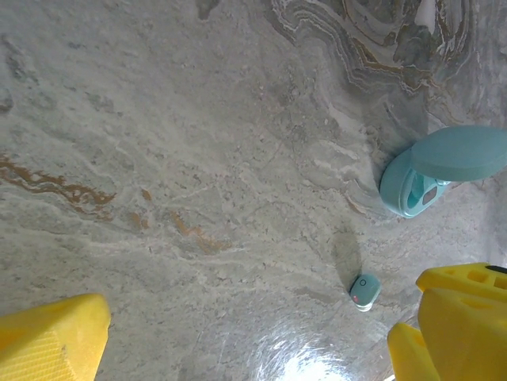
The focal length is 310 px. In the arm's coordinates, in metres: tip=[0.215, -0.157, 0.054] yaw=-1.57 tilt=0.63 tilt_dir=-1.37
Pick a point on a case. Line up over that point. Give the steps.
Case: pixel (432, 171)
Going straight down, the gripper lands at: (198, 247)
Gap right in the picture ≈ 0.111 m
Gap up in the picture ≈ 0.022 m
Picture right, in the arm's axes = (cos(yaw), sin(yaw)) = (cos(-1.57), sin(-1.57)) = (0.001, -1.000)
Picture up, in the arm's axes = (-sin(yaw), cos(yaw)) = (1.000, 0.001)
Move = gap right × picture right + gap up × picture up = 0.111 × (0.001, -1.000) + 0.022 × (1.000, 0.001) = (0.022, -0.111) m
New position = tip + move = (0.215, -0.157) + (0.022, -0.111) = (0.237, -0.268) m
Distance to move = √(0.022² + (-0.111)²) = 0.113 m
Lined up before the move (within 0.02 m)? 0.113 ≥ 0.02, so no
